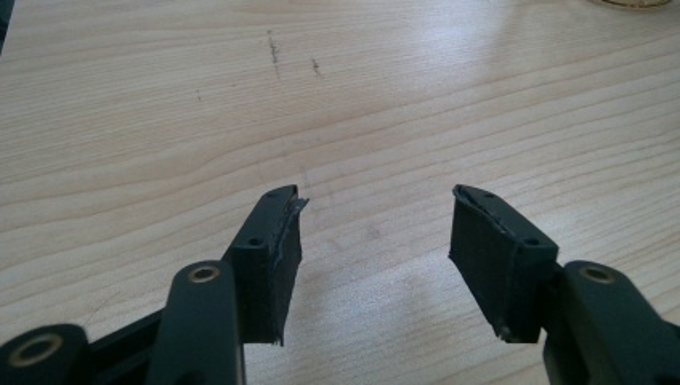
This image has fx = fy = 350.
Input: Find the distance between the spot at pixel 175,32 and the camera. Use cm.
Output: 20.9 centimeters.
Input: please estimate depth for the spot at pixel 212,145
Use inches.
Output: 6.6 inches.
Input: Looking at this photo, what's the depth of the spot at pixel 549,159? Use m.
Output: 0.160 meters.
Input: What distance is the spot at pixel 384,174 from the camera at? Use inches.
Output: 6.2 inches.
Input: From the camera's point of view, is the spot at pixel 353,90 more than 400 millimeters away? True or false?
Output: False.
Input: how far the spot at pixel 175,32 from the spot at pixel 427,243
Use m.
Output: 0.191 meters.
